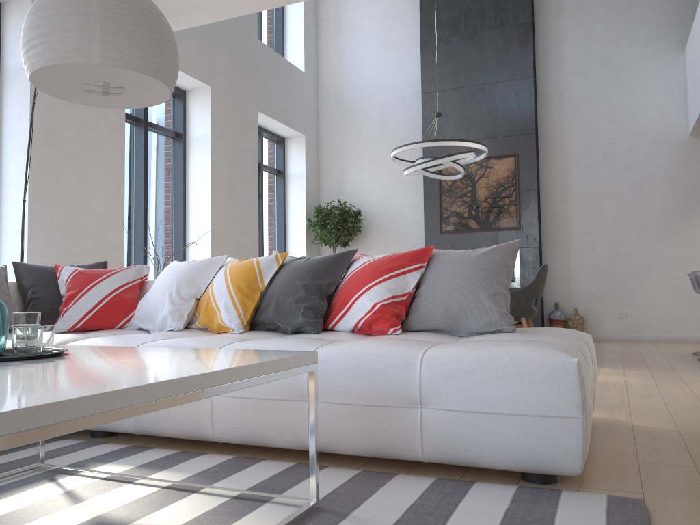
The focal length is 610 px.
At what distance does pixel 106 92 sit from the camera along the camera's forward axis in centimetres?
276

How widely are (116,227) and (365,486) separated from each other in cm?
430

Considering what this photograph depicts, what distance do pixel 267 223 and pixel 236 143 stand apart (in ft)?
5.70

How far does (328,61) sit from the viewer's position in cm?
936

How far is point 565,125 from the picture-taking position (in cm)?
793

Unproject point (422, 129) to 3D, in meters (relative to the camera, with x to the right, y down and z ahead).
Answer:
(1.04, -1.91, 8.71)

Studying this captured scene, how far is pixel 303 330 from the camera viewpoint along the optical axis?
2.81 metres

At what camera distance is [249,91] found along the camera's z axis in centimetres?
759

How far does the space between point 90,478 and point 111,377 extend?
999mm

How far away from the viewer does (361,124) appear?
909cm

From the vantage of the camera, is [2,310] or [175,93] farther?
[175,93]

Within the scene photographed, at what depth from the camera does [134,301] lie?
3.46 meters

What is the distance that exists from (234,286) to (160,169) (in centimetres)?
415

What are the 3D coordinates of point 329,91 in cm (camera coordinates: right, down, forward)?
(-32, -264, 933)

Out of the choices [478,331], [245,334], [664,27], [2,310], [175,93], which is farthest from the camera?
[664,27]

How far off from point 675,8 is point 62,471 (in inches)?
327

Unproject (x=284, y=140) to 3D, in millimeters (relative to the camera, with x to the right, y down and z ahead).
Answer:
(-985, -1823, 9055)

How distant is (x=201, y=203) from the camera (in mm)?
6818

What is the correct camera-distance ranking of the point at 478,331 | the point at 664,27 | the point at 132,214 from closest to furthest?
the point at 478,331, the point at 132,214, the point at 664,27

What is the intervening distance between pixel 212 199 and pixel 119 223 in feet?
4.76

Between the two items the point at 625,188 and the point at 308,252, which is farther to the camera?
the point at 308,252

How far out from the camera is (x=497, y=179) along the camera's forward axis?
792cm
